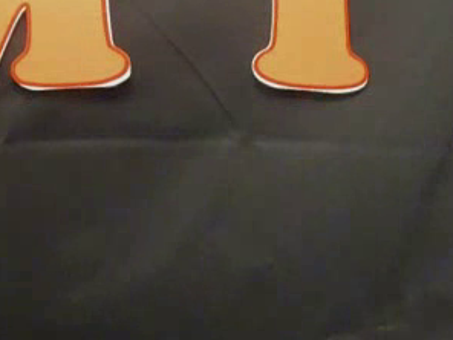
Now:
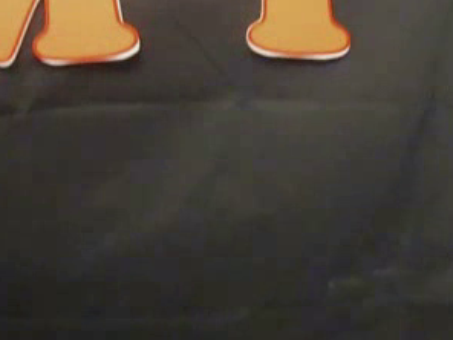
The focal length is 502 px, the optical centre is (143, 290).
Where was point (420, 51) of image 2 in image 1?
[443, 86]
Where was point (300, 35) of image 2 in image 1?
[313, 66]
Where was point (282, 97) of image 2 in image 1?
[288, 135]
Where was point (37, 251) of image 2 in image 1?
[11, 295]
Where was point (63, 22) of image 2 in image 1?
[46, 42]
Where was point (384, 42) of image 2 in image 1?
[404, 76]
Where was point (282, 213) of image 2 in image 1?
[280, 264]
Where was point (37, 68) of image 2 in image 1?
[15, 93]
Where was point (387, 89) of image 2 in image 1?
[405, 128]
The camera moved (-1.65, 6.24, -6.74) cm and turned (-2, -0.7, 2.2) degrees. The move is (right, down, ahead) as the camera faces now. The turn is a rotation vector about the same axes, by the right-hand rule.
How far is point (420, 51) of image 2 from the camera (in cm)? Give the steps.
In image 1: (443, 86)
Lens distortion: too large to triangulate
Estimated depth: about 60.5 cm
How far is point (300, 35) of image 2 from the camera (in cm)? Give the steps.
In image 1: (313, 66)
Lens distortion: too large to triangulate
Estimated depth: about 61.2 cm
